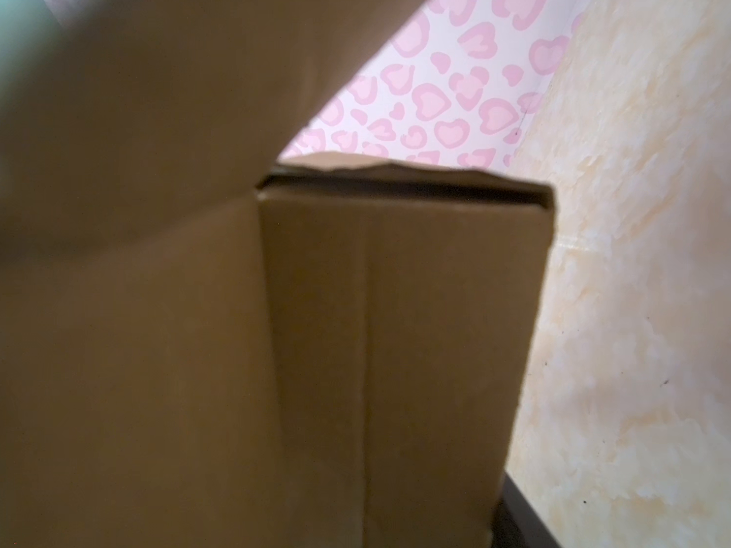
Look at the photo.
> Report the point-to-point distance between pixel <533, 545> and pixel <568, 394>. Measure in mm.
330 mm.
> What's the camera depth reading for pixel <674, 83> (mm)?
256 mm.
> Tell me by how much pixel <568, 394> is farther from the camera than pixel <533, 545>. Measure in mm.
269 mm.
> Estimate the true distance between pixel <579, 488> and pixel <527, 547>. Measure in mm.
311 mm.
